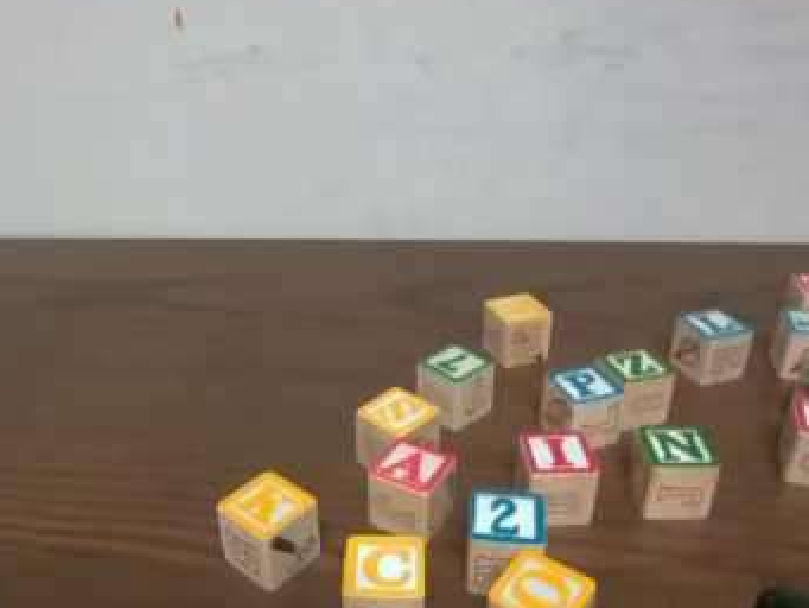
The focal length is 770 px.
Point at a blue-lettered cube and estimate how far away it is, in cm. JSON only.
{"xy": [508, 514], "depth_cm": 30.3}
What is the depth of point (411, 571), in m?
0.279
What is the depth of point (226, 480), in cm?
37.1
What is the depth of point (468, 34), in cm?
53.8
